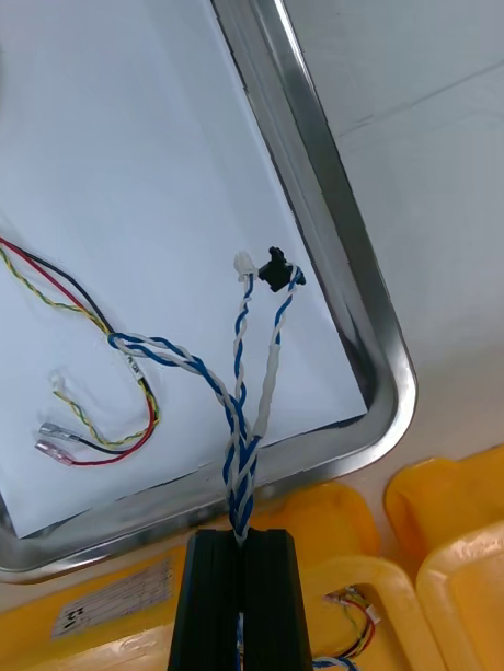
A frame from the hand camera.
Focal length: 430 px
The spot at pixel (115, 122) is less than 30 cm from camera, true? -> yes
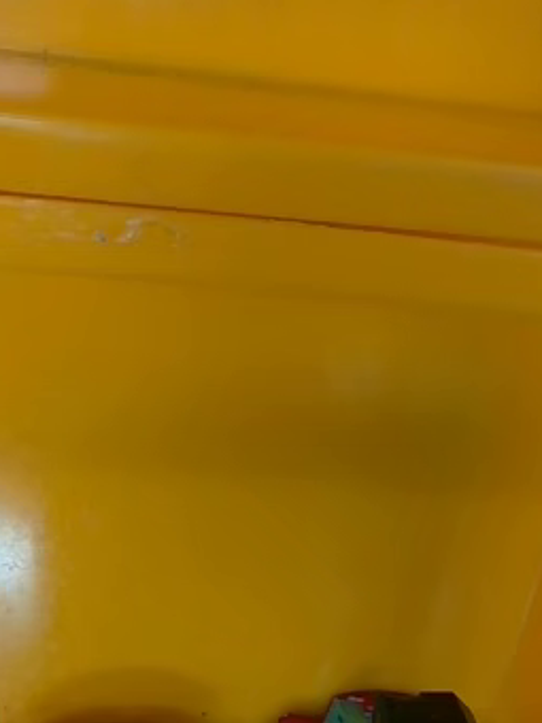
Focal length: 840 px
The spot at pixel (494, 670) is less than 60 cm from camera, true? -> yes
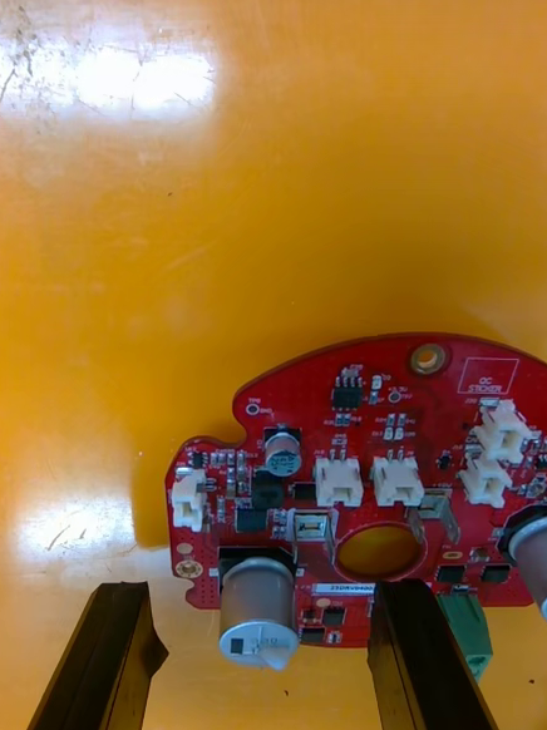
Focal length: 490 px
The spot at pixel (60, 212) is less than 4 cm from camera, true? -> no
